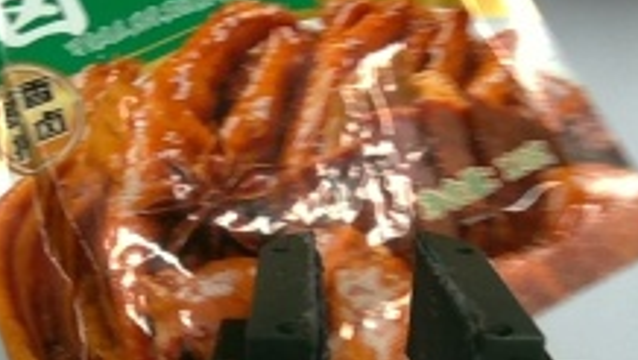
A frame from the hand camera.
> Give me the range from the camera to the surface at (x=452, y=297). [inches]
3.3
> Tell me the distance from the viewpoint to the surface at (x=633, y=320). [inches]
6.0
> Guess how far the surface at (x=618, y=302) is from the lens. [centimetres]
15.5
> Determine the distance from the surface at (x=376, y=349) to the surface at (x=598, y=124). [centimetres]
9.8
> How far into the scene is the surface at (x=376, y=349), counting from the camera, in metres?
0.135
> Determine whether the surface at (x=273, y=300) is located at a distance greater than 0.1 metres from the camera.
no
